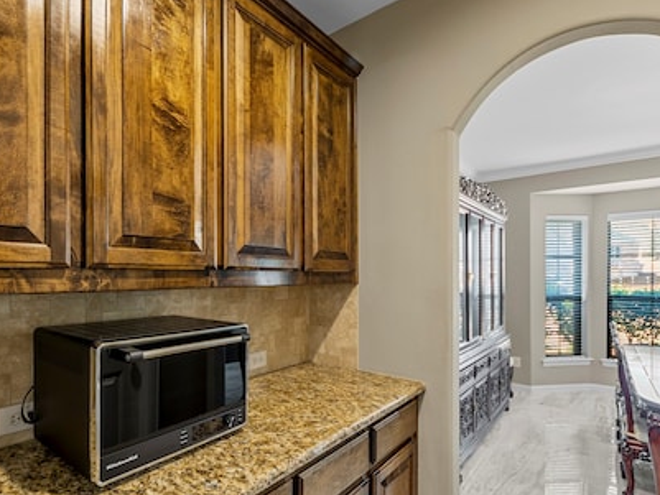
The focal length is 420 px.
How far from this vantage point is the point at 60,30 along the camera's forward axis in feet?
3.18

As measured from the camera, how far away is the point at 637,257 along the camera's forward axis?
18.5 feet

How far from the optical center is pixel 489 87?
191cm

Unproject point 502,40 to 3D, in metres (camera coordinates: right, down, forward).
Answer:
(0.68, -0.83, 1.85)

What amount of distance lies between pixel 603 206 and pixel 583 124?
7.28 feet

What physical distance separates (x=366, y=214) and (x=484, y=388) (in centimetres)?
243

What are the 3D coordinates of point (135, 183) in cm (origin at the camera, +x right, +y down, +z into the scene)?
(-55, -18, 112)

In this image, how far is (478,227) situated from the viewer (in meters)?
3.92

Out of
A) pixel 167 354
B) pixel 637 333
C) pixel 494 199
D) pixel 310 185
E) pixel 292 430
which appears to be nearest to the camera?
pixel 167 354

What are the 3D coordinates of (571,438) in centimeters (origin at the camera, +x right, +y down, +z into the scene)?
(215, 174, 402)

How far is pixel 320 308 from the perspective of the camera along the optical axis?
93.6 inches

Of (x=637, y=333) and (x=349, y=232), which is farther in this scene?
(x=637, y=333)

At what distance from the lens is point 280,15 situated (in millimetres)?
1713

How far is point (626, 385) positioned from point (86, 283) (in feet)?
11.5

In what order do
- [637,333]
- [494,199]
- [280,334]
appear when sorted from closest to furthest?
[280,334] → [494,199] → [637,333]

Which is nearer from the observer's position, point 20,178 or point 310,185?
point 20,178

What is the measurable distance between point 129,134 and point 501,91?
2919 mm

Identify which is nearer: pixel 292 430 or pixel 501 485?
pixel 292 430

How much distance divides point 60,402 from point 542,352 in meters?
5.77

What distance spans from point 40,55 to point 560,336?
624cm

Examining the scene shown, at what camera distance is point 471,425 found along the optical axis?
3.42m

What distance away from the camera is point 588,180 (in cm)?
523

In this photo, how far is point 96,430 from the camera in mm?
917
